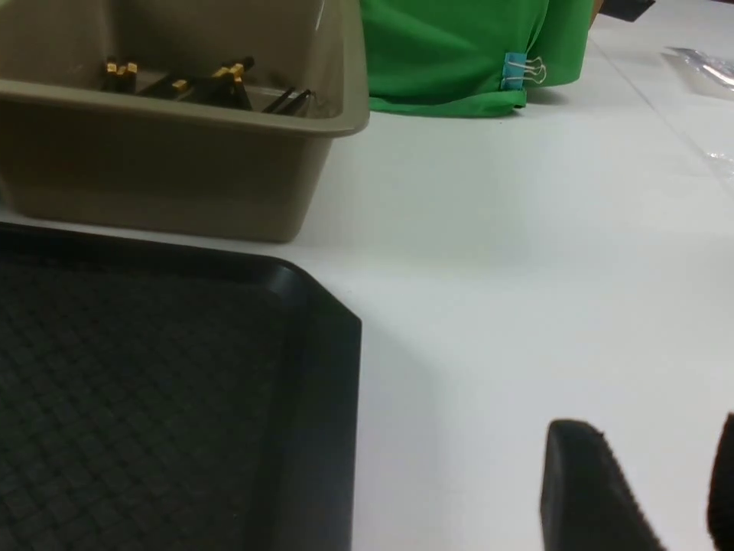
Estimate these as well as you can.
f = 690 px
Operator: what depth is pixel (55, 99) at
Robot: 33.6 cm
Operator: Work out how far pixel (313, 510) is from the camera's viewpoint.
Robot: 24.0 cm
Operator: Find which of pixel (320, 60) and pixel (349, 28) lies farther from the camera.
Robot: pixel (320, 60)
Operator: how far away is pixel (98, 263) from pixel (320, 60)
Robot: 26.8 cm
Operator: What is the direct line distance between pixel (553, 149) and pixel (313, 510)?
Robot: 42.9 cm
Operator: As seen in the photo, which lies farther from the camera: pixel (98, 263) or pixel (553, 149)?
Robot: pixel (553, 149)
